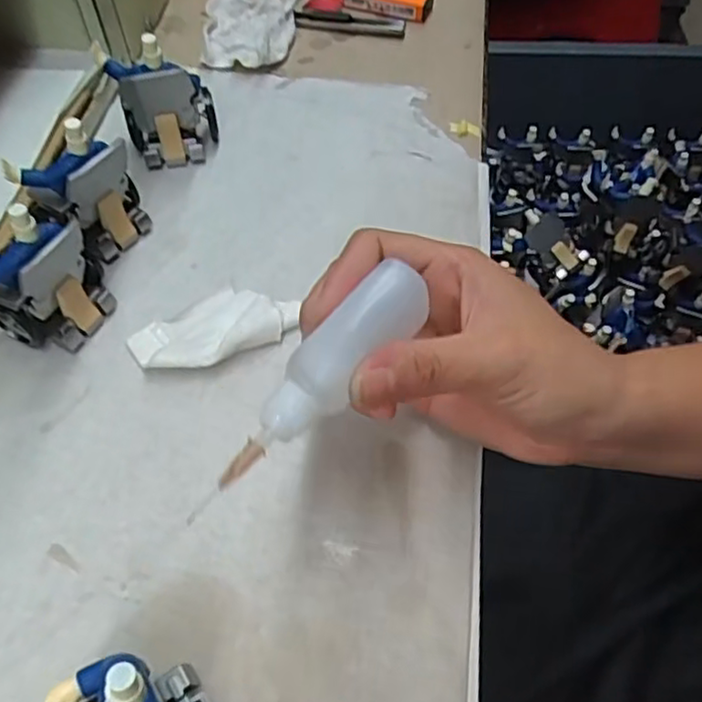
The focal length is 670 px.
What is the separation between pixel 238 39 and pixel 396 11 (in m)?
0.11

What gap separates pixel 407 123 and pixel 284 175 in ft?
0.26

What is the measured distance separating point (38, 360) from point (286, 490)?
5.11 inches

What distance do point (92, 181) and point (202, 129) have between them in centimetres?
8.5

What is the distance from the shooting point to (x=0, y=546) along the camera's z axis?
0.25m

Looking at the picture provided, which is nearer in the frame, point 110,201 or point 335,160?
point 110,201

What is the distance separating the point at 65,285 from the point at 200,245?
7.3 centimetres

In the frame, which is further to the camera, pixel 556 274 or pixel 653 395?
pixel 556 274

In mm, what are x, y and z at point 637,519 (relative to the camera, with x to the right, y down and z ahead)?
(144, 84, 331)

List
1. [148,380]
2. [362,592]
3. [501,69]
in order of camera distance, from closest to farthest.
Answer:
1. [362,592]
2. [148,380]
3. [501,69]

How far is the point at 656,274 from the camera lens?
562mm

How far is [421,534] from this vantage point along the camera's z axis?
0.25 metres

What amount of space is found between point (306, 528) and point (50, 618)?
0.313ft

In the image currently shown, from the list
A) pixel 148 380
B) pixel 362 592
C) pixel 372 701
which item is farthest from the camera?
pixel 148 380

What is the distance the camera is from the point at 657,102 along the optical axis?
697 millimetres

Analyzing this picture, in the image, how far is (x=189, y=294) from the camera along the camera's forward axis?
1.059 feet

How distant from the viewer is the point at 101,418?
28.3cm

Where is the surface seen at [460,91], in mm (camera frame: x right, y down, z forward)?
(75, -176, 470)

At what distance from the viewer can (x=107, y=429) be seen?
0.28m

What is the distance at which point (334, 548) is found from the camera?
24.6cm

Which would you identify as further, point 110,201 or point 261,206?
point 261,206

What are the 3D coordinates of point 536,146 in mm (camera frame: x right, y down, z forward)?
(187, -205, 691)

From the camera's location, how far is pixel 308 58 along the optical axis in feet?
1.46
